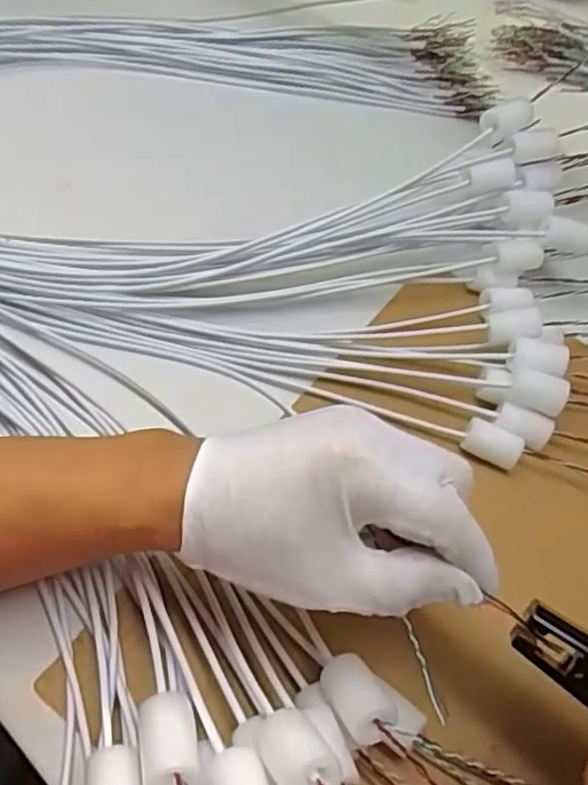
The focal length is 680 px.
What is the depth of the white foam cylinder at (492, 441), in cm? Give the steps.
Opposite edges: (466, 431), (520, 457)
Physical size ~ 3.6 cm
Apparent size = sqrt((520 - 466)**2 + (457 - 431)**2) = 60 px
Depth = focal length * physical size / apparent size = 680 * 3.6 / 60 = 40.8 cm
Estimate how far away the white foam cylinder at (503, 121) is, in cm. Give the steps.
Opposite edges: (481, 130), (532, 105)
Physical size ~ 4.0 cm
Apparent size = sqrt((532 - 481)**2 + (130 - 105)**2) = 57 px
Depth = focal length * physical size / apparent size = 680 * 4.0 / 57 = 47.7 cm
